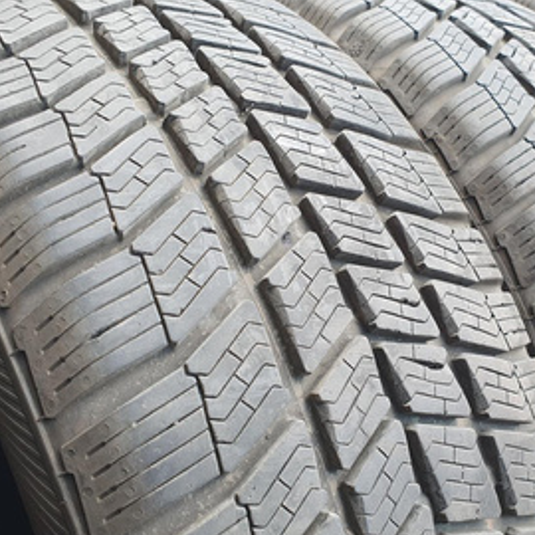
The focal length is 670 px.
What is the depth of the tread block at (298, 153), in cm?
25.2
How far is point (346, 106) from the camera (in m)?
0.29
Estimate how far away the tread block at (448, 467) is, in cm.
23.3
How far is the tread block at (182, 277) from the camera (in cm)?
20.4
